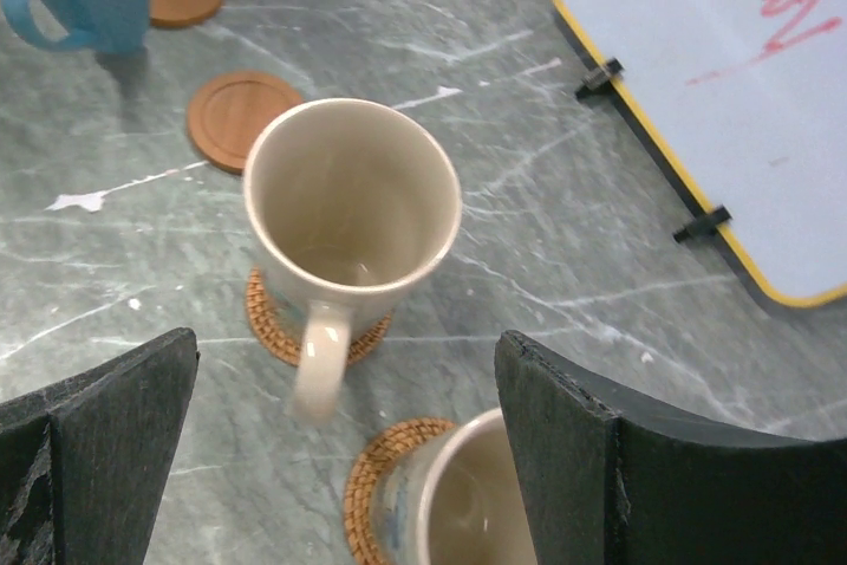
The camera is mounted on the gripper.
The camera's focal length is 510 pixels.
- Hey, is the hand aimed at the cream mug at column 353, row 203 to within about 2 inches?
(A) No
(B) Yes
- (A) No
- Does the blue-handled mug at column 110, row 24 sit on the left-hand side of the gripper in this picture?
(A) No
(B) Yes
- (B) Yes
- To get my fingers lined up with the woven coaster at column 371, row 465, which way and how far do I move sideways, in inches?
- 0.4 inches right
- For alignment with the plain wooden coaster at column 242, row 98, is a left correction of the hand required?
(A) No
(B) Yes
- (B) Yes
- What's the along-axis gap between the gripper tips and the blue-handled mug at column 110, row 24?
(A) 10.1 inches
(B) 5.4 inches
(C) 2.8 inches
- (A) 10.1 inches
